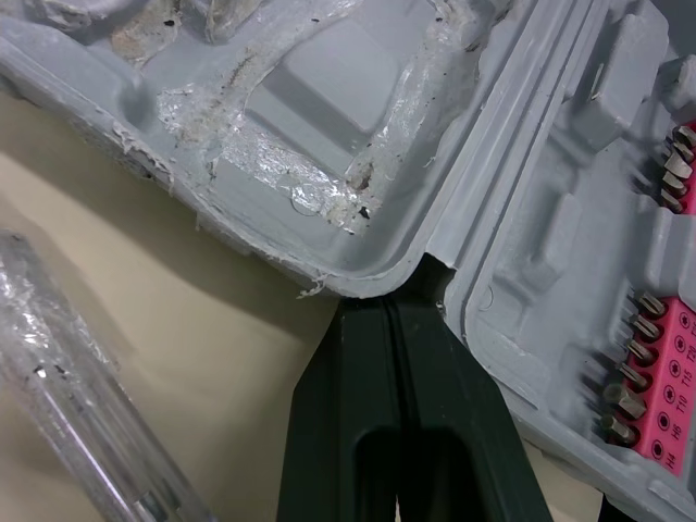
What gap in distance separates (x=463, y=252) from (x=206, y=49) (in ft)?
0.239

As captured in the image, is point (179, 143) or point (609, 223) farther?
point (609, 223)

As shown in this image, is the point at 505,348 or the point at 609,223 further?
the point at 609,223

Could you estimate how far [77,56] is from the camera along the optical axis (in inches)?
2.87

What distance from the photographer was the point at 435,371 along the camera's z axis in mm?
63

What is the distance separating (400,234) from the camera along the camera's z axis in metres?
0.088

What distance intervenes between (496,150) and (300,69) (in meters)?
0.050

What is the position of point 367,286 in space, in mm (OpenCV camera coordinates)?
(4, 4, 78)

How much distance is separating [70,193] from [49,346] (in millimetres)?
30

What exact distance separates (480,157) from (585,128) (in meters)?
0.058

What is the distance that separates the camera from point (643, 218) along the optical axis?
142 mm

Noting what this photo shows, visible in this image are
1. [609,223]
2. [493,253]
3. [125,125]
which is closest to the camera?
[125,125]

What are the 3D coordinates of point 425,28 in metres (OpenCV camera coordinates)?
(0.024, -0.069, 0.123)

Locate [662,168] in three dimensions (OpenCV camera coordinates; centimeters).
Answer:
(12.0, -3.6, 15.7)

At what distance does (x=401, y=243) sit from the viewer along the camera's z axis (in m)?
0.085

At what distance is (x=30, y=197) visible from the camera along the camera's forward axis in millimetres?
82

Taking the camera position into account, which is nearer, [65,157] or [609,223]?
[65,157]

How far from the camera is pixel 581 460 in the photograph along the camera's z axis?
0.098 meters

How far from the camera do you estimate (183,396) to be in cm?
8.6

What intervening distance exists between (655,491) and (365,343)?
95 mm

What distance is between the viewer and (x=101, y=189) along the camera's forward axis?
8.6 centimetres

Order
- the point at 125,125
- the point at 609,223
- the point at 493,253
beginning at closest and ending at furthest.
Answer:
1. the point at 125,125
2. the point at 493,253
3. the point at 609,223

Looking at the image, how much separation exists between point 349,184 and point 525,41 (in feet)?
0.214
